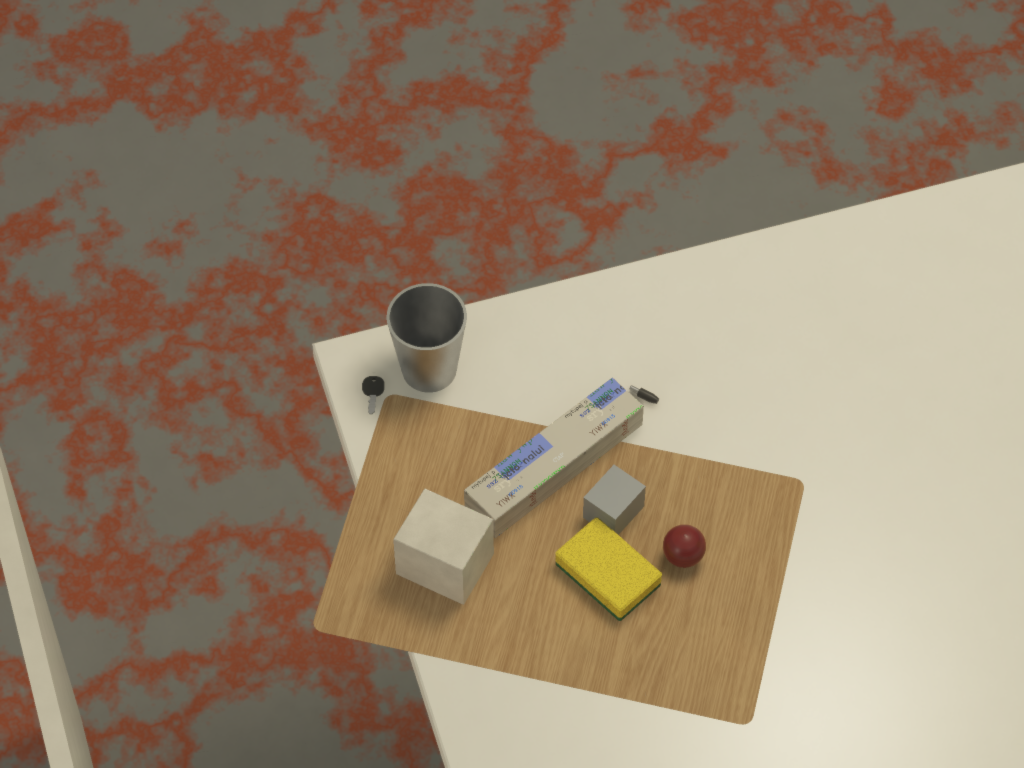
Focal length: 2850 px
quick q: the box at (444, 546) under 6 metres from the cam? Reply YES or NO.

YES

the depth at the sponge at (608, 569)? (in metres)

2.79

distance from the box at (444, 546) to the key at (373, 390)? (in metres)

0.24

How far away from the viewer does the key at (373, 390) sit? (in metres)

2.92

camera to point (384, 438) distance pls
(in metres)

2.90

Please tell me the depth of point (474, 504) as seen from the camera. (in metres)

2.82

